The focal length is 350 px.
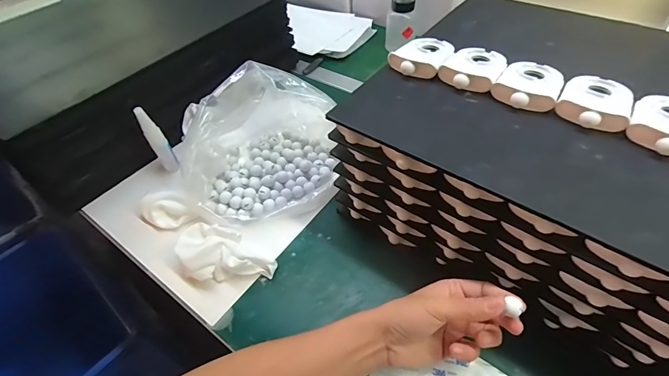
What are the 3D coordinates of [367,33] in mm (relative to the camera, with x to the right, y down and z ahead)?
(70, -334, 757)

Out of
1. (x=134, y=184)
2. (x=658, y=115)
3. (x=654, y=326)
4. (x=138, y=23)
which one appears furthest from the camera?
(x=138, y=23)

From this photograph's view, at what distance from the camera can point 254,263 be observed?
41.1cm

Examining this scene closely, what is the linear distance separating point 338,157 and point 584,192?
0.750 ft

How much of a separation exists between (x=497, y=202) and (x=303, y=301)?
22.9cm

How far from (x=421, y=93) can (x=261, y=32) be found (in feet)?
1.23

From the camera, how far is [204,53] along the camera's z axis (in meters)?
0.54

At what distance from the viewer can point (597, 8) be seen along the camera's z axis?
125.2cm

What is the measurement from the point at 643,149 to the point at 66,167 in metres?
0.65

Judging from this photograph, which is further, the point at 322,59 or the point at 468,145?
the point at 322,59

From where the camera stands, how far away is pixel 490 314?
0.29m

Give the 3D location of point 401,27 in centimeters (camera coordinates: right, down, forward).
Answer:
(12.9, -30.9, 67.5)

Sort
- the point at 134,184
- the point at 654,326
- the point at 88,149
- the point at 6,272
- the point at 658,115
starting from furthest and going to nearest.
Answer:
the point at 6,272 → the point at 134,184 → the point at 88,149 → the point at 658,115 → the point at 654,326

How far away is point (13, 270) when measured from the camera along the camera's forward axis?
2.468ft

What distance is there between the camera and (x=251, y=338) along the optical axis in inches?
14.38

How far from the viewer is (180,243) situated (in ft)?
1.36

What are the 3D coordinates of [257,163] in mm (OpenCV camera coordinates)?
(-115, -37, 522)

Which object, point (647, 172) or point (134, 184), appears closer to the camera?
point (647, 172)

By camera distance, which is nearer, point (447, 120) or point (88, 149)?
point (447, 120)

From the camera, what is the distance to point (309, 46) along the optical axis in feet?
2.32

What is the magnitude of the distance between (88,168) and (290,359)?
1.284 ft

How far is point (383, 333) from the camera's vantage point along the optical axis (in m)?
0.32

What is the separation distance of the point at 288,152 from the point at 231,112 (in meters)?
0.11
